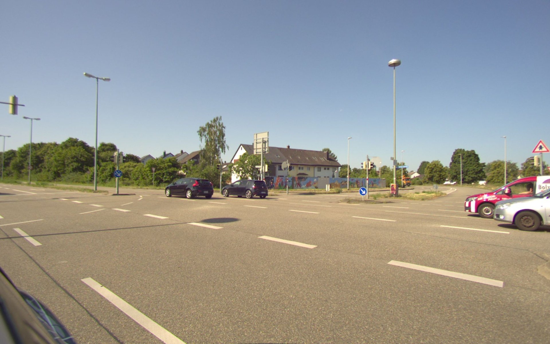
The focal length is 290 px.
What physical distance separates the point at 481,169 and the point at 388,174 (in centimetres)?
2943

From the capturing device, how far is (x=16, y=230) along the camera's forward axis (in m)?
7.57

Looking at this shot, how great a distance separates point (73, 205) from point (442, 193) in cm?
3328

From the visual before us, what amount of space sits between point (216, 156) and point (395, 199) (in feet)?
116

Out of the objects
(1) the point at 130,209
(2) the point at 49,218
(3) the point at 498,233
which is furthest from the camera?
(1) the point at 130,209

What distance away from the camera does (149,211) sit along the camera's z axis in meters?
11.9

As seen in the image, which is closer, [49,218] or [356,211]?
[49,218]

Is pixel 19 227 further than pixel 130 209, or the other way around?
pixel 130 209

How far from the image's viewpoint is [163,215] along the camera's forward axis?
34.4ft

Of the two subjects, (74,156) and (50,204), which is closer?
(50,204)

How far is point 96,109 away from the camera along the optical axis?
1031 inches

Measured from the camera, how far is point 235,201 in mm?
18497

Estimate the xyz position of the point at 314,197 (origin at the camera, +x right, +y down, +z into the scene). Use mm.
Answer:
(4110, 2385, 26887)

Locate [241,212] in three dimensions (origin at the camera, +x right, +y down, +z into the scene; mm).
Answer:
(-1150, 1597, 11363)

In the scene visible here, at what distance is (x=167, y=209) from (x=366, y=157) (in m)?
17.3

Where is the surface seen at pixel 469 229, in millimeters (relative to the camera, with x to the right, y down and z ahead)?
(5600, 1594, 8047)

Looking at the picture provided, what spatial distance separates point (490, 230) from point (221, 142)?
50553 mm

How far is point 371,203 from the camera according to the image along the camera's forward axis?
1951 centimetres

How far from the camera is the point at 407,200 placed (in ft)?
75.4

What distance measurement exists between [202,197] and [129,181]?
4696cm

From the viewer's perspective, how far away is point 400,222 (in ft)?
30.9

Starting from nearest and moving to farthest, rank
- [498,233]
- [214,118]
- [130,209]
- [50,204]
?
[498,233], [130,209], [50,204], [214,118]

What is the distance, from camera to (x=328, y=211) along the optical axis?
13.1 metres
